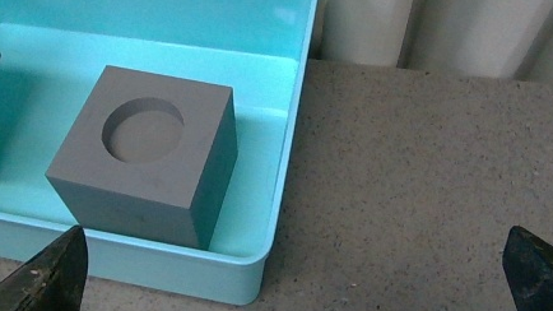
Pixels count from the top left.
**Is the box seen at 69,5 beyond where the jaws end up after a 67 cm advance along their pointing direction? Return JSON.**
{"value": false}

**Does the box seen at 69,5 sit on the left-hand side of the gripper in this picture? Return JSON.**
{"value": true}

